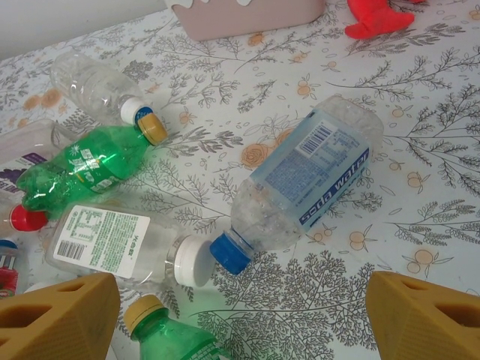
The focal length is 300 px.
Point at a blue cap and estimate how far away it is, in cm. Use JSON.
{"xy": [230, 256], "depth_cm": 22.1}
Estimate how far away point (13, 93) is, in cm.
48.8
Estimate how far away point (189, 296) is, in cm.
25.8
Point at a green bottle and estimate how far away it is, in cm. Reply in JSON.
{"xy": [100, 160], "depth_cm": 28.6}
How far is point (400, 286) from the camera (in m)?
0.079
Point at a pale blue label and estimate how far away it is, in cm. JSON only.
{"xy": [324, 155], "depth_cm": 21.7}
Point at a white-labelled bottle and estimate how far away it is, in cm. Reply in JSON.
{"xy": [290, 190], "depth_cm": 21.4}
